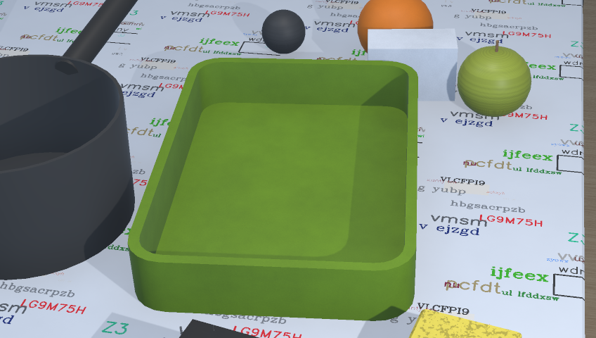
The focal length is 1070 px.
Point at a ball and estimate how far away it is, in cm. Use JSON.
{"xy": [283, 32], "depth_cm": 101.9}
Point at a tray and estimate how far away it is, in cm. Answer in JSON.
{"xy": [284, 192], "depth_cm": 85.2}
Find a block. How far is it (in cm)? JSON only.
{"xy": [420, 56], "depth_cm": 94.1}
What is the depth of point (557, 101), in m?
0.96
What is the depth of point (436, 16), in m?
1.10
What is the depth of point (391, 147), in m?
0.90
